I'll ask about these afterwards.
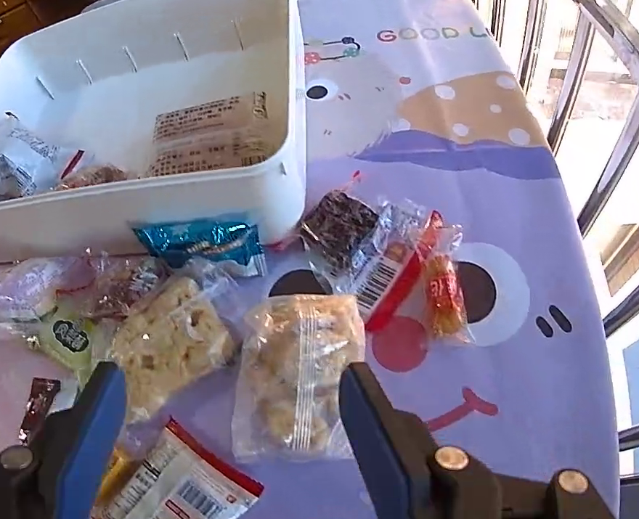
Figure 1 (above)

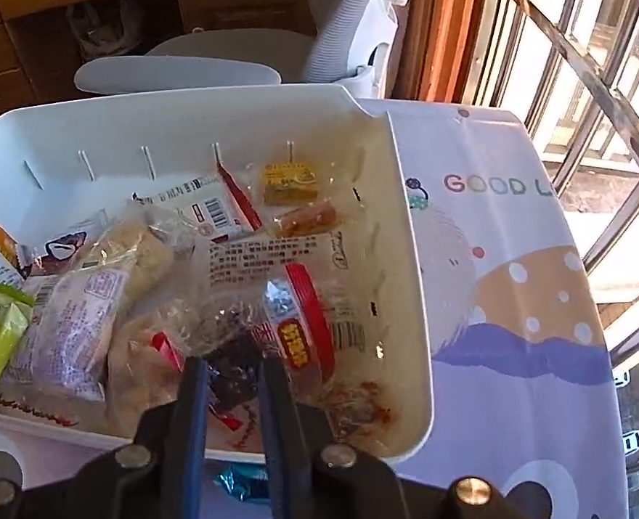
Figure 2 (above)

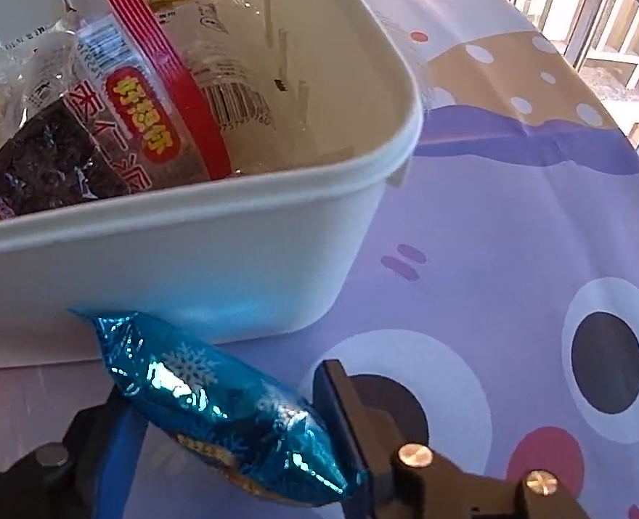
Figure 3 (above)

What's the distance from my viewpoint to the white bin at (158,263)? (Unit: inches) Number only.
2.9
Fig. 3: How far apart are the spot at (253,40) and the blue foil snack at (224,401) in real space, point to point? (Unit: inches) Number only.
7.6
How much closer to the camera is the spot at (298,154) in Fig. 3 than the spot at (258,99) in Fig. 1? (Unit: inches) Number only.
6.0
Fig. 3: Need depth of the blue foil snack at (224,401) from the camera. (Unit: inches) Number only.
3.4
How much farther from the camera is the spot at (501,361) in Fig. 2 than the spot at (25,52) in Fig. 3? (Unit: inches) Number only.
3.5
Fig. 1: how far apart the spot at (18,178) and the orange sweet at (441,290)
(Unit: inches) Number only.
12.6
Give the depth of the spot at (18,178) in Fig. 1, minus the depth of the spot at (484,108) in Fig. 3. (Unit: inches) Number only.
3.5
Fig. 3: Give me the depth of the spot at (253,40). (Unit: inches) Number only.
8.4
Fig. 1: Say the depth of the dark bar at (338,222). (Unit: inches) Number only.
10.8
